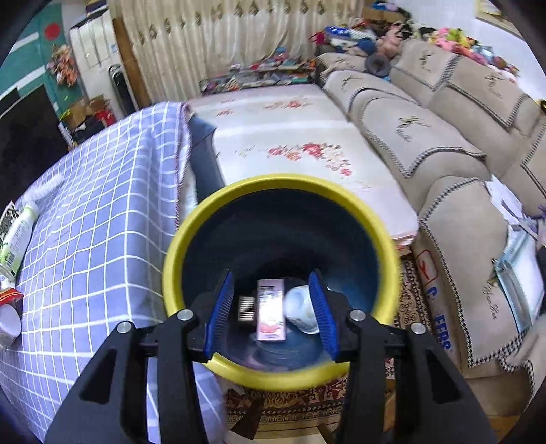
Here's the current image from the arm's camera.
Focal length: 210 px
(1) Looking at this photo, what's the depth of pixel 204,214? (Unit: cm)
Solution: Roughly 23.6 centimeters
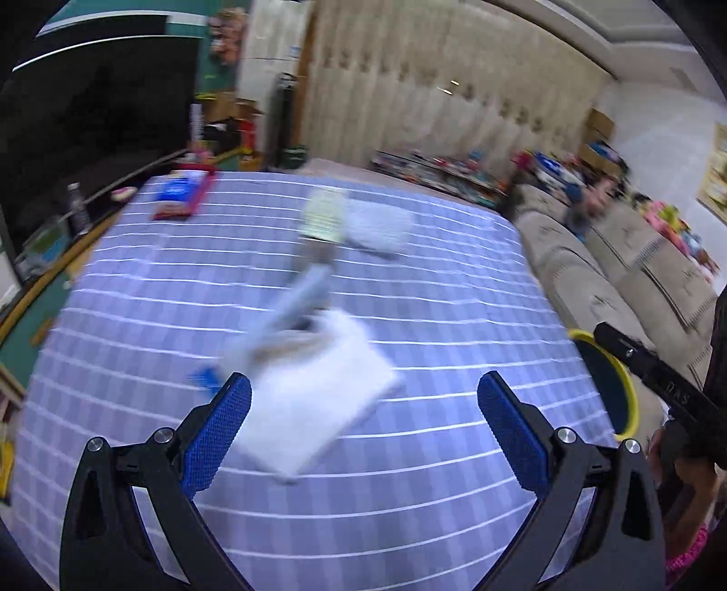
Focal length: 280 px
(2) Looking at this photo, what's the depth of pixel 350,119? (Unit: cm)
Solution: Roughly 233.6 centimeters
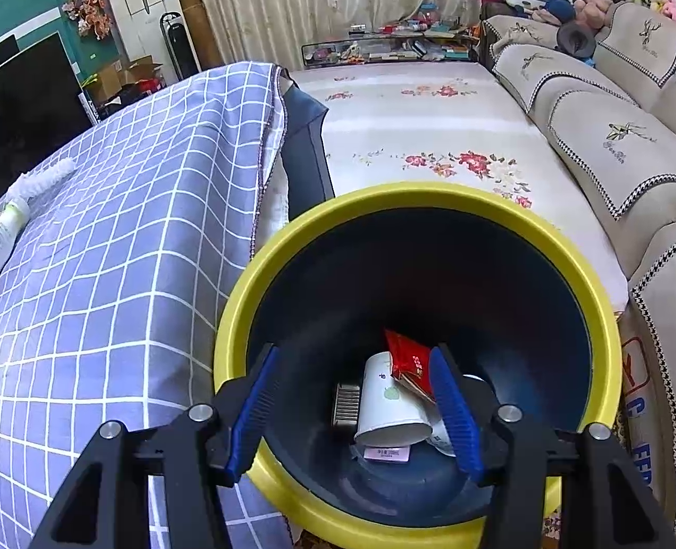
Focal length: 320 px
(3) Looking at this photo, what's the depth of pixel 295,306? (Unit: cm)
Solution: Roughly 23.3 centimeters
